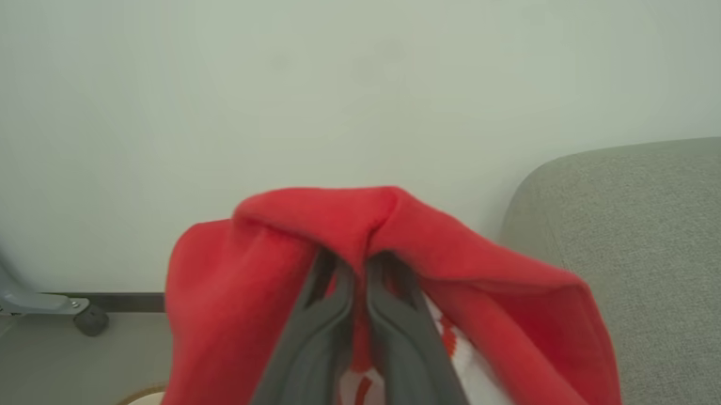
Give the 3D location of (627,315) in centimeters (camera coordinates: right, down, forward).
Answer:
(18.7, 7.8, 30.3)

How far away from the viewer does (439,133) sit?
2.069 feet

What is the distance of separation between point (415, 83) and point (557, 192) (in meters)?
0.241

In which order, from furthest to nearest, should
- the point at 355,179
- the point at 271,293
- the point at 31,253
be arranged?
the point at 31,253 → the point at 355,179 → the point at 271,293

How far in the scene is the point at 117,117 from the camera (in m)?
0.726

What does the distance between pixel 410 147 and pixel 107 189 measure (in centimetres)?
52.9

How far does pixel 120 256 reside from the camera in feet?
2.863

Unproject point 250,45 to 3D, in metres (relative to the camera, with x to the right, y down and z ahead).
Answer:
(-0.145, -0.209, 0.627)

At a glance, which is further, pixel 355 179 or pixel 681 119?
pixel 355 179

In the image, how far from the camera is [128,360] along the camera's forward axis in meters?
0.826

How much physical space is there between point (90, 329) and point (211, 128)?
1.640ft

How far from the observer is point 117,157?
76.2 centimetres

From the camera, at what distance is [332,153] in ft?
2.232

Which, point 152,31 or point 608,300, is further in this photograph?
point 152,31

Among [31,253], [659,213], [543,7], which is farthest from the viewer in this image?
[31,253]

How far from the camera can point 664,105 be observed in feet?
1.794

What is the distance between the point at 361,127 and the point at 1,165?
0.658 m

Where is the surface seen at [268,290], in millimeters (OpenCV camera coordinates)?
(-21, 20, 105)

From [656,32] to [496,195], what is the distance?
276mm

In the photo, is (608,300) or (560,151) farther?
(560,151)

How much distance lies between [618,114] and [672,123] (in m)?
0.068

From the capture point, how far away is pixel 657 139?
0.564 m

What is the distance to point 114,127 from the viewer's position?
0.736 metres
